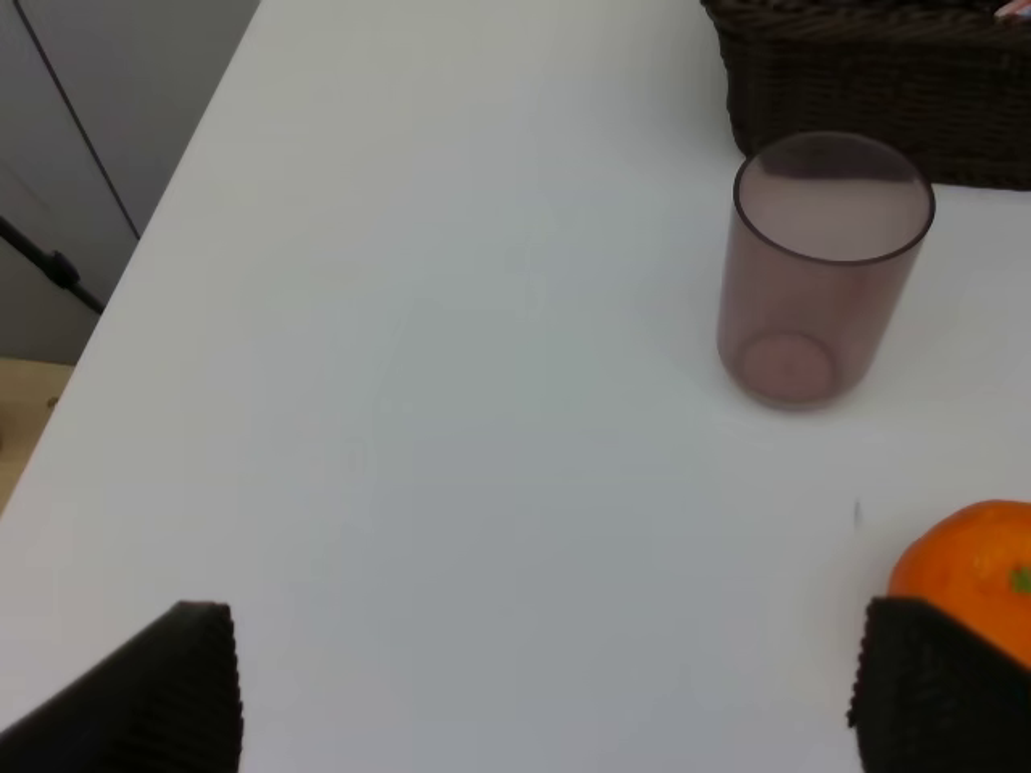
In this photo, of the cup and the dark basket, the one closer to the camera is the cup.
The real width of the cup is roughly 6.0 cm.
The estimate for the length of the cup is 10.4 cm.
